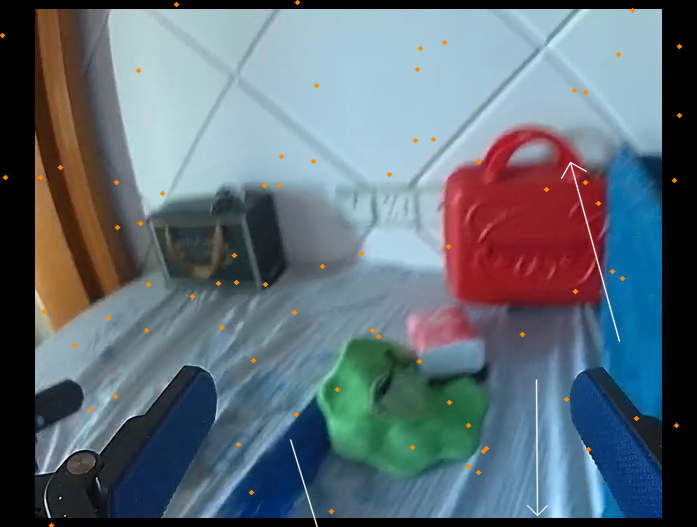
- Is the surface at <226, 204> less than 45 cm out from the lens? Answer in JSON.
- {"answer": false}
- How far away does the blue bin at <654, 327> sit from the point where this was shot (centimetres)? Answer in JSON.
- {"answer_cm": 22.6}
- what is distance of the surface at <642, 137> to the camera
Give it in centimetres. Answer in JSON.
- {"answer_cm": 63.9}
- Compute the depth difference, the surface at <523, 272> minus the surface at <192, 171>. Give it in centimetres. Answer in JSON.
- {"answer_cm": -28.7}
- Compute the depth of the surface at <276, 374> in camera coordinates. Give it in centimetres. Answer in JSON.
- {"answer_cm": 65.8}
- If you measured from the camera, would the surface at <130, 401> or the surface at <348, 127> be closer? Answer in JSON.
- {"answer": "surface at <130, 401>"}
